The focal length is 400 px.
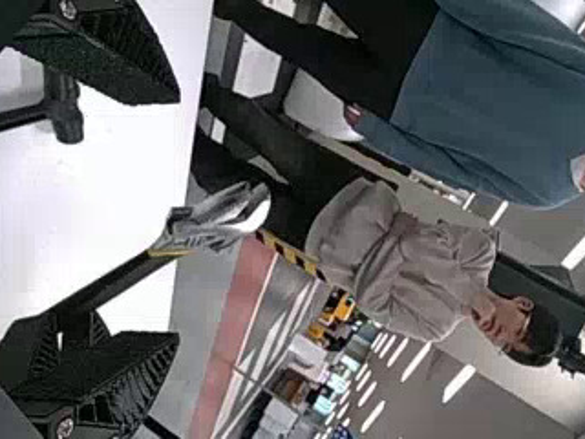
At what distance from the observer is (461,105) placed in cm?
110.6

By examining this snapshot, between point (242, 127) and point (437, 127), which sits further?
point (242, 127)

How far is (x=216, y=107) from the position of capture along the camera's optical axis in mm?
1490

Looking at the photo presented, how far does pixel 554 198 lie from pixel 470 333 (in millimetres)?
1542

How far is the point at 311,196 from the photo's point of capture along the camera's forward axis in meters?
1.356

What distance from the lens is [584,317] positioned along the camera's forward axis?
1.503 meters

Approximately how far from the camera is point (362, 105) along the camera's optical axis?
1249 mm

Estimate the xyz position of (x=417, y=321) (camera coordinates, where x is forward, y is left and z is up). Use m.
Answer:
(1.234, -0.400, -0.324)

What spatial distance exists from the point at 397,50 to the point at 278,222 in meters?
0.675

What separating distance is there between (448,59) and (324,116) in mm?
1343

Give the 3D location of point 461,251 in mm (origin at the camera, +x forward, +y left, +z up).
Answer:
(1218, -538, -102)

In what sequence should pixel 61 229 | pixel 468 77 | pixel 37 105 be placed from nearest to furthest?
pixel 37 105, pixel 61 229, pixel 468 77

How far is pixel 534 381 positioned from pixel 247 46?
2.579 m

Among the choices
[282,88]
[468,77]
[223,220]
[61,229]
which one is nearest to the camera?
[223,220]

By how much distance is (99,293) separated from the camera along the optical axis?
233 millimetres

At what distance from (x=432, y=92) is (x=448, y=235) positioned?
0.446 m

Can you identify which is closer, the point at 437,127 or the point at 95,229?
the point at 95,229

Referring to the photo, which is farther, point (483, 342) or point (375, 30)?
point (483, 342)

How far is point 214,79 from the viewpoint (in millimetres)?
1544

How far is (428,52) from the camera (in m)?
1.091

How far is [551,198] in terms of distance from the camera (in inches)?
46.15

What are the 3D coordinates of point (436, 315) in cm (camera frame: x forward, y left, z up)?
(120.5, -44.9, -30.1)

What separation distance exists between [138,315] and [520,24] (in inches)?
45.33
